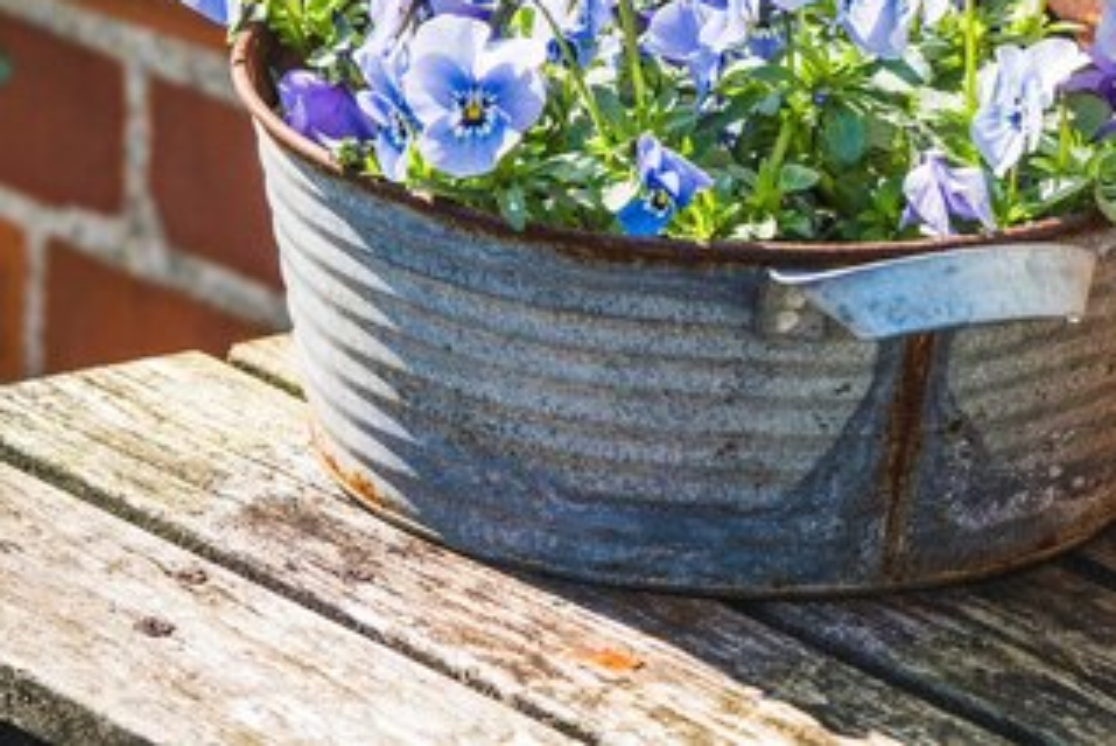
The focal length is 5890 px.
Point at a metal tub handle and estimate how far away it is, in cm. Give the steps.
Pixel: (935, 292)
Edge pixels: (764, 306), (1093, 274)
Apparent span = sqrt((1093 - 764)^2 + (306 - 274)^2) = 331 px
Actual span: about 9.7 cm
Distance = focal length * actual span / apparent span = 5890 * 9.7 / 331 = 172.6 cm
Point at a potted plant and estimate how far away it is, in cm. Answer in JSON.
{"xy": [729, 180], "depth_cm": 176.7}
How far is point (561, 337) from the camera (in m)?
1.763
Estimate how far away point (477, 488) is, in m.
1.804
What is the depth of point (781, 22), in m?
1.803
